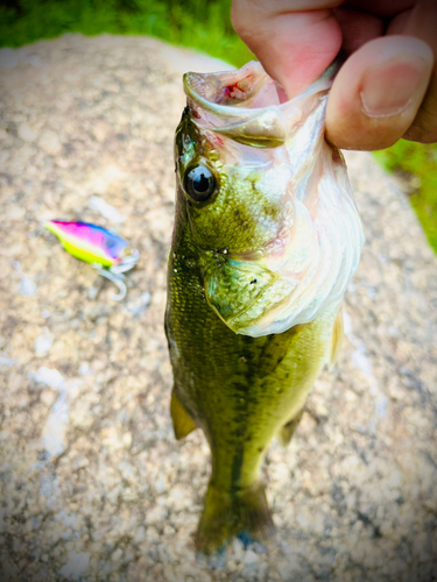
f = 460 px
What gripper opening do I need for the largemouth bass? 49 mm.
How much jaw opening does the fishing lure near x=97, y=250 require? 18 mm.
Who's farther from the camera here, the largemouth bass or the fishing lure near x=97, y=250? The fishing lure.
